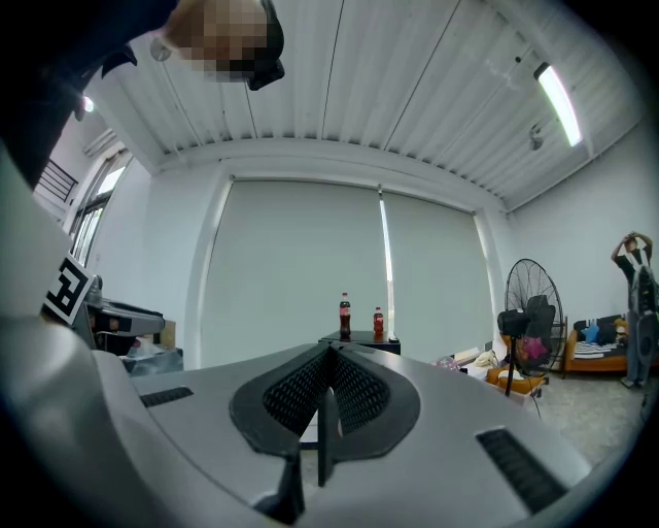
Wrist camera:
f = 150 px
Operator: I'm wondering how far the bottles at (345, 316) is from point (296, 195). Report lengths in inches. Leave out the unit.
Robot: 50.1
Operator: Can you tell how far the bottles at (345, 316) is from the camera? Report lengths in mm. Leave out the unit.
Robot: 803
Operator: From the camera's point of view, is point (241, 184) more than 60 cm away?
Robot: yes
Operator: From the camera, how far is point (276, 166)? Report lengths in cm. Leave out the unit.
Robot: 140.3
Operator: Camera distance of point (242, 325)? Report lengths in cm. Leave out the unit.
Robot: 112.8
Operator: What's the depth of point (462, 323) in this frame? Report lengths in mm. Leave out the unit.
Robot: 1411
